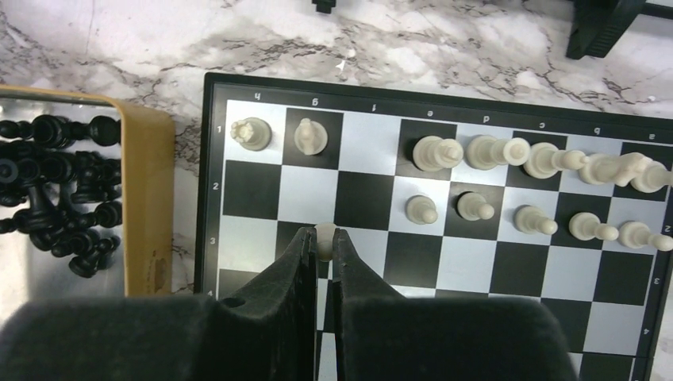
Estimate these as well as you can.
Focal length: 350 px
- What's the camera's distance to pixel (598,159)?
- Maybe 186 millimeters.
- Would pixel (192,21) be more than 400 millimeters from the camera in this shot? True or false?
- false
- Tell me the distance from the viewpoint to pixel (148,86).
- About 204 millimeters from the camera.
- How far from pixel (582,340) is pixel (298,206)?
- They're about 189 millimeters apart.
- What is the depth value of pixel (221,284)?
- I'd say 201 millimeters.
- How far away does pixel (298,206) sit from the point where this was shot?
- Looks like 195 millimeters.
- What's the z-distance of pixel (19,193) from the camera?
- About 195 millimeters.
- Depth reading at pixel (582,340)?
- Maybe 206 millimeters.
